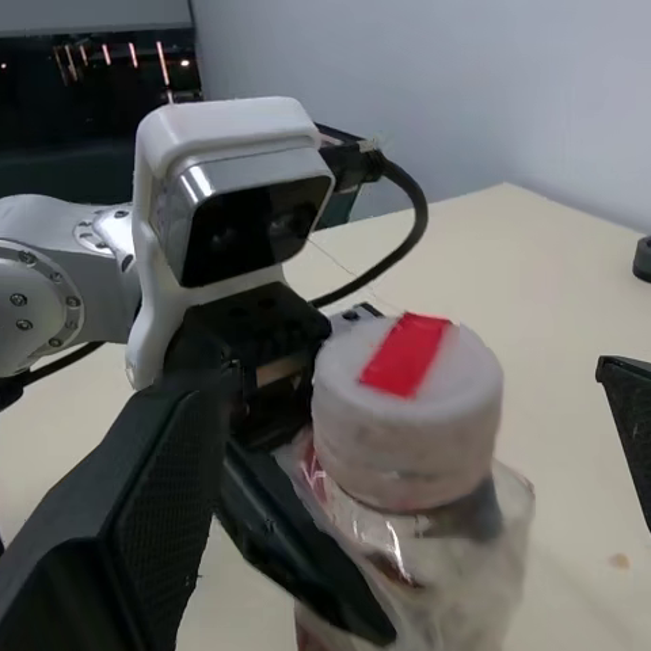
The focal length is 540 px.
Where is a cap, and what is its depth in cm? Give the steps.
Pixel: (417, 453)
Opposite edges: (312, 407), (498, 425)
Size in pixels = sqrt((498 - 312)^2 + (425 - 407)^2) = 187 px
Real size ≈ 3.8 cm
Depth = focal length * real size / size in pixels = 540 * 3.8 / 187 = 11.0 cm
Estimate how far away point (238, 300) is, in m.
0.175
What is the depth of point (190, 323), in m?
0.169
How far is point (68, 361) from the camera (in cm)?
25.9
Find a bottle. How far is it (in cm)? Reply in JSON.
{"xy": [398, 474], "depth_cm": 10.4}
